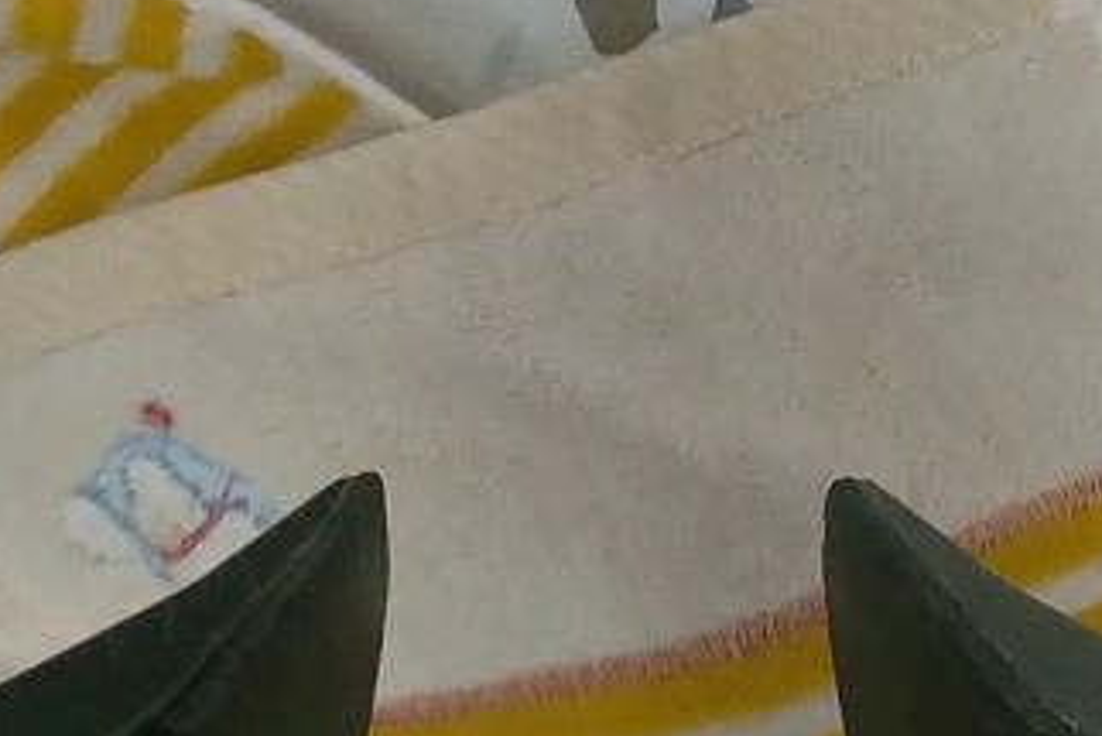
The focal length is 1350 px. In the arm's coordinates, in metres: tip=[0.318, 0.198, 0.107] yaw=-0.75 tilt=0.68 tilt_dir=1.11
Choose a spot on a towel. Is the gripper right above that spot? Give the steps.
Towel: pixel (867, 227)
Where the gripper would land: (705, 362)
Error right in the image: about 0.024 m
Error up in the image: about 0.020 m
Image right, in the arm's axes = (cos(yaw), sin(yaw)) = (cos(-0.75), sin(-0.75)) = (0.732, -0.682)
Image up, in the arm's axes = (-sin(yaw), cos(yaw)) = (0.682, 0.732)
Move = error right * image right + error up * image up = 0.024 * (0.732, -0.682) + 0.020 * (0.682, 0.732) = (0.031, -0.002) m
Target = tip + move = (0.318, 0.198) + (0.031, -0.002) = (0.349, 0.196) m
Length of the move = sqrt(0.031^2 + (-0.002)^2) = 0.031 m
Lined up (within 0.02 m)? 0.031 >= 0.02, so no
